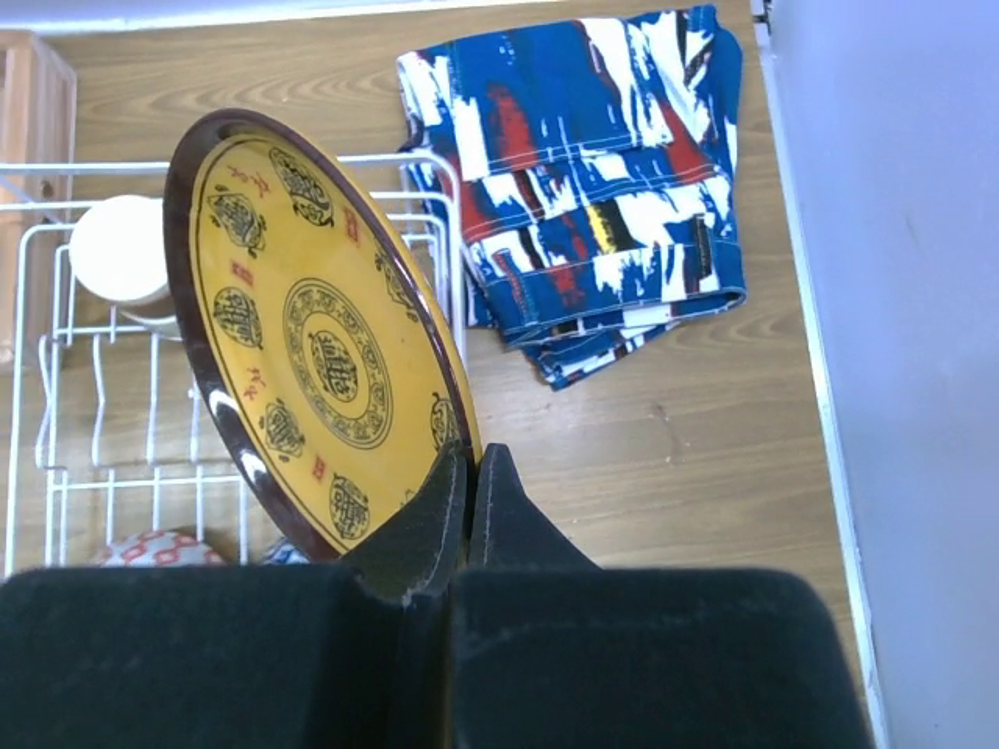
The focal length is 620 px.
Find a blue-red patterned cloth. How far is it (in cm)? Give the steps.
Location: (584, 131)
Edges: (462, 220), (732, 178)
Size in pixels = √((732 − 462)² + (220 − 178)²) = 273 px
Actual size ≈ 20.3 cm
Depth = focal length × actual size / size in pixels = 620 × 20.3 / 273 = 46.1 cm
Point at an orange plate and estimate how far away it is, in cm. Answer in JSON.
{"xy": [323, 358], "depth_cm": 19.0}
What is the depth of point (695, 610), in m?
0.032
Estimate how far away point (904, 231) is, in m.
0.427
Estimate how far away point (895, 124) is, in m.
0.424
